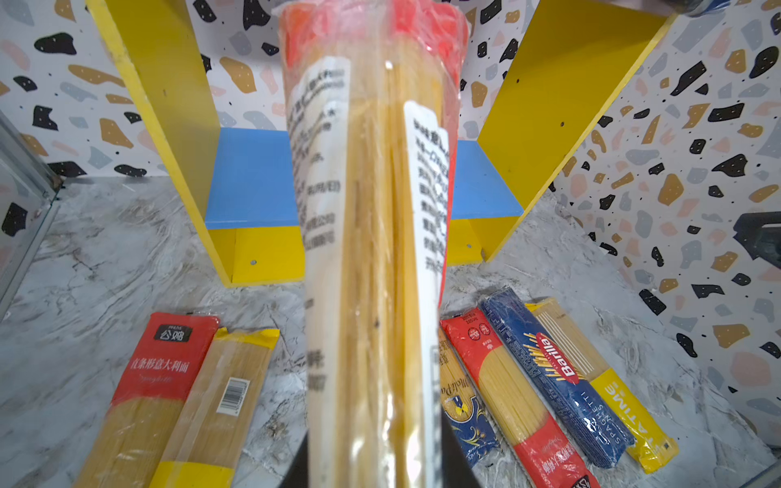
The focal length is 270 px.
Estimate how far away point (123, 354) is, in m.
0.365
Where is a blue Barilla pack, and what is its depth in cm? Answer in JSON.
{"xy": [598, 429], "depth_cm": 38.8}
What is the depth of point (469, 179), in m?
0.501
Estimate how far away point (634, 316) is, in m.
0.577
